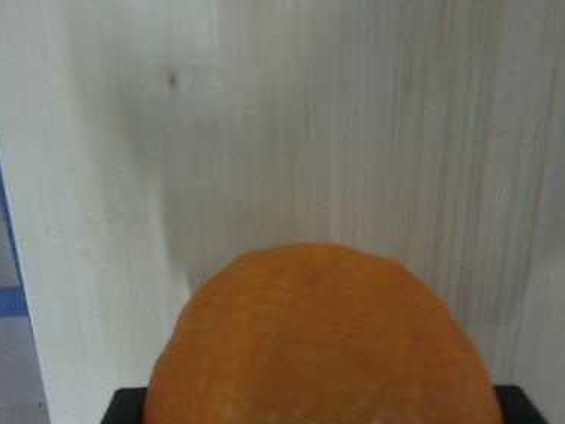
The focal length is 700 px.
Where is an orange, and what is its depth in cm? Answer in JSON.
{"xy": [320, 396], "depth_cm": 11.9}
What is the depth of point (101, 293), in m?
0.18
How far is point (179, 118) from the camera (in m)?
0.16
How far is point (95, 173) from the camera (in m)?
0.17
